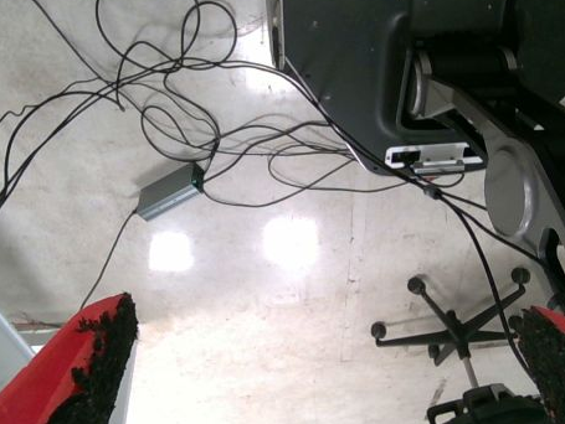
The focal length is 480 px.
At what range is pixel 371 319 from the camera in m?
2.104

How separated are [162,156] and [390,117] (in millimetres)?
707

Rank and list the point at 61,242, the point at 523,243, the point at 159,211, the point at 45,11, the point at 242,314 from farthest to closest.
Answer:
the point at 242,314
the point at 61,242
the point at 159,211
the point at 45,11
the point at 523,243

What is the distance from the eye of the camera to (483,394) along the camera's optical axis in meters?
1.685

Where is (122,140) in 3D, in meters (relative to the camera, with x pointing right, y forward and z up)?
(-0.441, 1.326, 0.197)

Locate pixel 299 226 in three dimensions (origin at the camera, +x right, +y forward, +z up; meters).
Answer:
(0.058, 1.630, -0.048)

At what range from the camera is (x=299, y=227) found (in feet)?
5.365

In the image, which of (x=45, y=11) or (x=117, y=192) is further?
(x=117, y=192)

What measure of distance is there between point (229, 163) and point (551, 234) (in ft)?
3.417

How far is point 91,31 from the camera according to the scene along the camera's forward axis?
42.89 inches

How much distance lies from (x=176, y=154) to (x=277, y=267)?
621 mm

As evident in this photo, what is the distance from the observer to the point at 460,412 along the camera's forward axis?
1.758 m

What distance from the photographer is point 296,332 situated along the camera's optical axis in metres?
2.143

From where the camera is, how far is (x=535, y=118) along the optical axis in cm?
69.7

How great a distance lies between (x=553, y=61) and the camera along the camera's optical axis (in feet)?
2.898

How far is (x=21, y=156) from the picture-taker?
132.6cm

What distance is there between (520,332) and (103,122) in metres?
1.315

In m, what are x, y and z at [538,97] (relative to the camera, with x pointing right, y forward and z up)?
(0.379, 0.707, 0.170)

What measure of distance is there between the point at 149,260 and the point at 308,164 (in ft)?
2.263

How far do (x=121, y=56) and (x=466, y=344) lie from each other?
167.3cm

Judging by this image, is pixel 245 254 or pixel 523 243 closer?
pixel 523 243

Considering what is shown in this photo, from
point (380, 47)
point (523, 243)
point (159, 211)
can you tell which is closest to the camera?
point (523, 243)

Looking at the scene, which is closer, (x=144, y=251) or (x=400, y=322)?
(x=144, y=251)
